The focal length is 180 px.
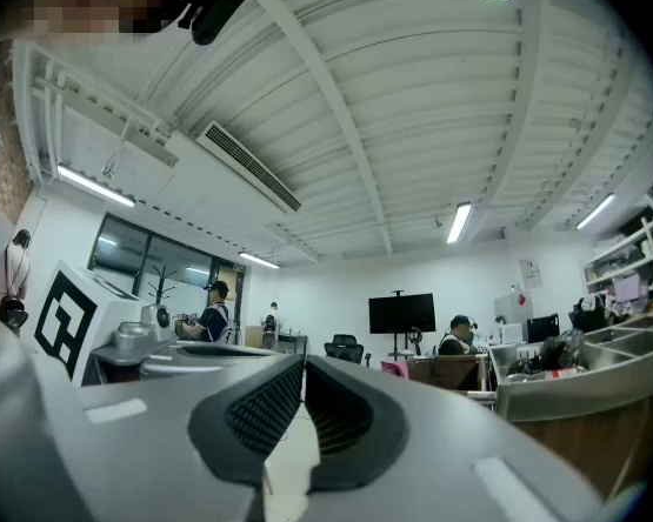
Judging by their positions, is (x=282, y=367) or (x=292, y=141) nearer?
(x=282, y=367)

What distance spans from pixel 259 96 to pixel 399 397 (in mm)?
2240

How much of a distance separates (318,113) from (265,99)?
56.7 cm

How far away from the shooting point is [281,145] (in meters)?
1.853

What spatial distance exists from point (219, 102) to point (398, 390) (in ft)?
8.013

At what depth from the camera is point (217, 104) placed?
4.314ft

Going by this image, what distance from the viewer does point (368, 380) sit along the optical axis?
0.079 meters

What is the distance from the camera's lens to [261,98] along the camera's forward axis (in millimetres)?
1337

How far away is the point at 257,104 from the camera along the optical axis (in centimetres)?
138.9

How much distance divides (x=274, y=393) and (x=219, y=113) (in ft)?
8.075

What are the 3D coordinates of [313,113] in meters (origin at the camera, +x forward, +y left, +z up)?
(1.521, 0.098, 1.525)

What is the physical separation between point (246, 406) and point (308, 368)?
4.9 cm

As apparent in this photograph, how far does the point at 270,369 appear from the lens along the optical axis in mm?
84

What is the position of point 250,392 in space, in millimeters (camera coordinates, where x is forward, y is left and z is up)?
(62, 31, -57)

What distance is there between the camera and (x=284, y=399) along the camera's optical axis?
8.3cm

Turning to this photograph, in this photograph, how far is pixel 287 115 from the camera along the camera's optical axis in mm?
1532

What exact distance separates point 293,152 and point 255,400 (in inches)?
92.93

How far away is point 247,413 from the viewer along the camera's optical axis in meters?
0.059

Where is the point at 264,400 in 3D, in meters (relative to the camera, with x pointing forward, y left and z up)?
(0.068, 0.028, -0.066)
